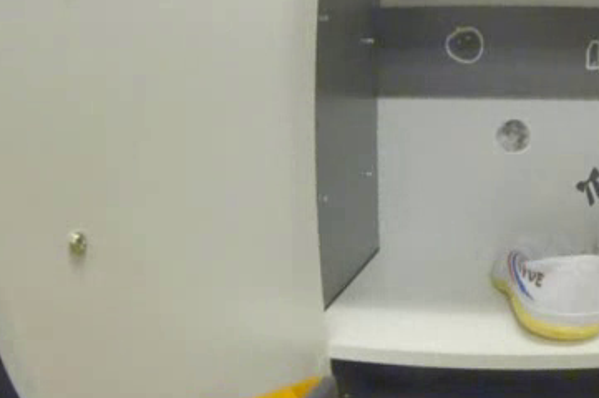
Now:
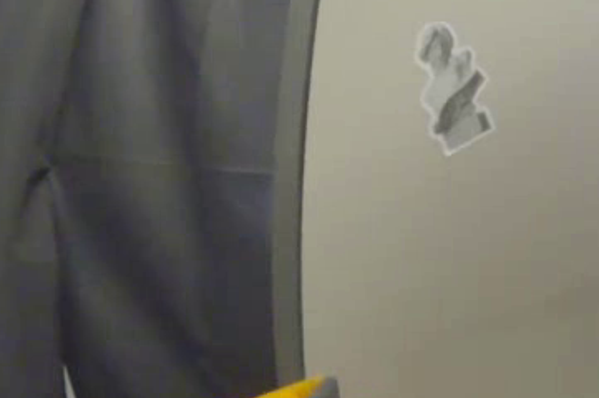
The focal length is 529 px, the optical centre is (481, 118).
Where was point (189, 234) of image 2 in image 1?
hidden
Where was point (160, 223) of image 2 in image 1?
hidden
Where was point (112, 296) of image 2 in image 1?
hidden
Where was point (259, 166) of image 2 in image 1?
hidden
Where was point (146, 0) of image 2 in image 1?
out of view
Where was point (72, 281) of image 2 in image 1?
hidden
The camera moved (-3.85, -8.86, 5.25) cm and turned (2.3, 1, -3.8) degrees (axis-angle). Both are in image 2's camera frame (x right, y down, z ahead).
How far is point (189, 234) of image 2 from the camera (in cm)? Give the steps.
Same point in image 1: hidden, so can't triangulate
Depth by eye ≈ 81.7 cm
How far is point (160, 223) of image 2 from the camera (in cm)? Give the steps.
Same point in image 1: hidden, so can't triangulate
Depth by eye ≈ 80.5 cm
